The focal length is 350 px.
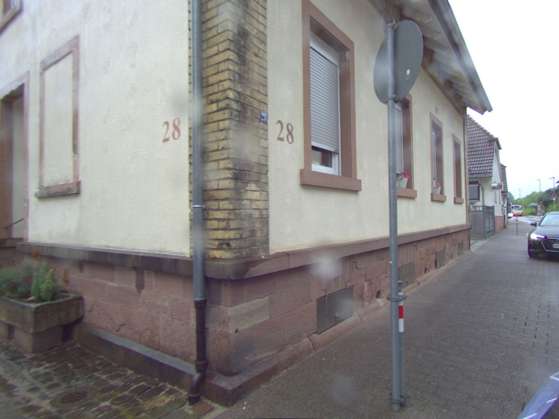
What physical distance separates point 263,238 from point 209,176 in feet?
2.34

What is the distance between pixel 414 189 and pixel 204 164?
5.12 m

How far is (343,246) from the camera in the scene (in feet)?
13.9

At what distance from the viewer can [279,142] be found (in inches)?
137

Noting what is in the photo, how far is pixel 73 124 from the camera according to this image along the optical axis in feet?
15.5

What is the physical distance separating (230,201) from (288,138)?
3.53 feet

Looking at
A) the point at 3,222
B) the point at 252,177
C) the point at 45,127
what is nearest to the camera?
the point at 252,177

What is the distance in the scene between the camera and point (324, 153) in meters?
5.02

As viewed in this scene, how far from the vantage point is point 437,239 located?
8307 millimetres

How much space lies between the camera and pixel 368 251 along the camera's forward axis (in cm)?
502

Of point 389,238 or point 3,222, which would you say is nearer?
point 389,238

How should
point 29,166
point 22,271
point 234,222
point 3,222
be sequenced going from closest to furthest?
point 234,222 < point 22,271 < point 29,166 < point 3,222

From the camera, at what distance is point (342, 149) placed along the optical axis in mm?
4826

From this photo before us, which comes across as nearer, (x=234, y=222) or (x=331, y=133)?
(x=234, y=222)

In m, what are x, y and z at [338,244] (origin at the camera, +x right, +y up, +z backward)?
(0.71, -0.41, -4.20)

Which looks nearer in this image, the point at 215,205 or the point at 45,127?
the point at 215,205

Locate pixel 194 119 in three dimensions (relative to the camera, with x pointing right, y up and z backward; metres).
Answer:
(-0.72, 0.74, -2.97)

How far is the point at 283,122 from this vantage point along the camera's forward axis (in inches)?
137

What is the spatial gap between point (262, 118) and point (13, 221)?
20.4 feet

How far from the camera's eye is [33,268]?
476cm

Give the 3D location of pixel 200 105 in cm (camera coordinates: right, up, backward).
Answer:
(-68, 85, -296)

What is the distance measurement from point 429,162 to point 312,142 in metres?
5.30

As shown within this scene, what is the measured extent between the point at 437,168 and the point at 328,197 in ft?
20.7
